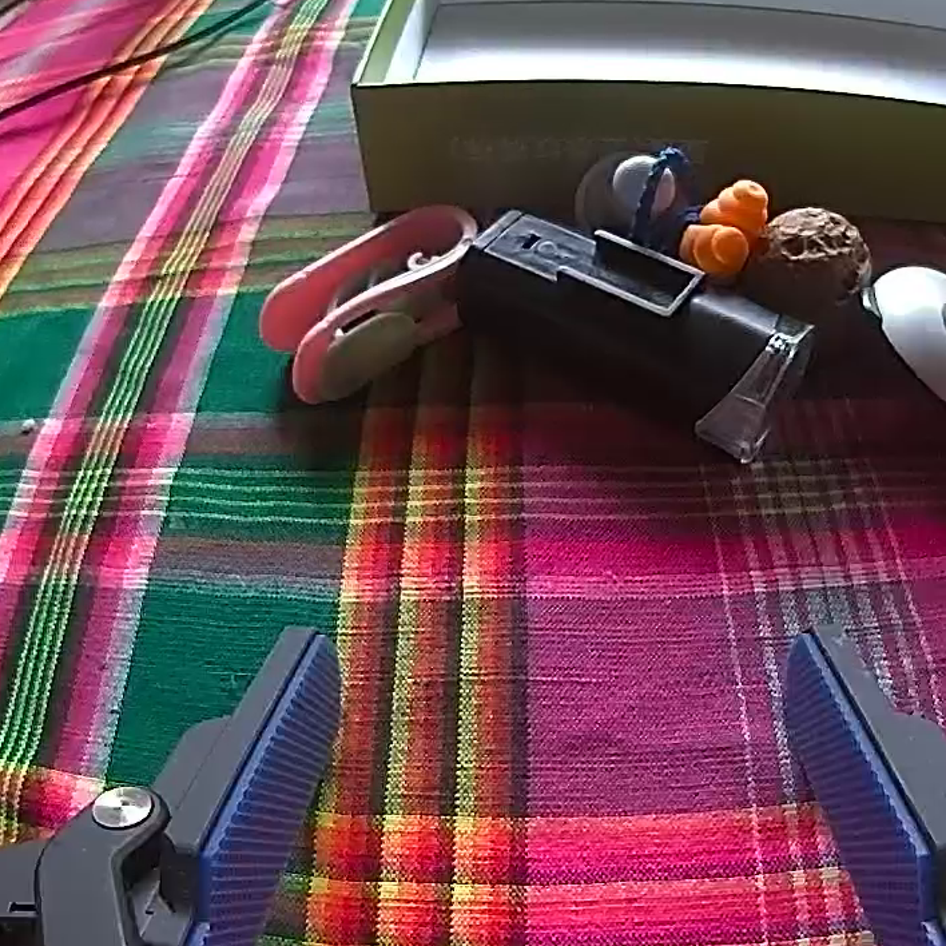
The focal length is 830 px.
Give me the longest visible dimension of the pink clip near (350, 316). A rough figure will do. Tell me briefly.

Measured end to end, the pink clip near (350, 316) is approximately 4 cm.

